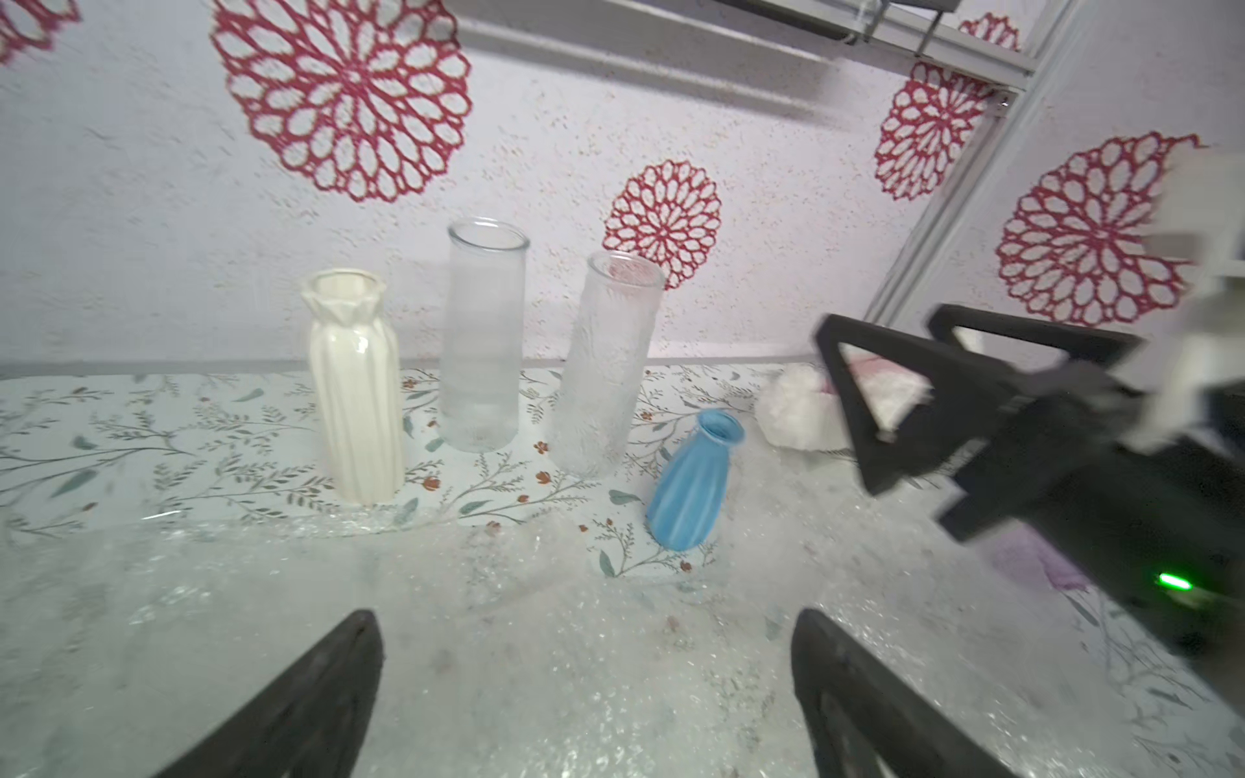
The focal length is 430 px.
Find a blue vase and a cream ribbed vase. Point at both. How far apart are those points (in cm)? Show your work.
Blue vase: pixel (693, 491), depth ≈ 35.6 cm
Cream ribbed vase: pixel (357, 398), depth ≈ 30.1 cm
Difference across the image ≈ 25.5 cm
Depth difference = 35.6 - 30.1 = 5.5 cm
Distance = √(difference across the image² + depth difference²) = √(25.5² + 5.5²) = 26.1 cm
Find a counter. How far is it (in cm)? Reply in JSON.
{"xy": [168, 437], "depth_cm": 38.1}
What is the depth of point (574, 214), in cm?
51.6
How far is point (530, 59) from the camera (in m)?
0.414
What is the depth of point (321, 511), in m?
0.354
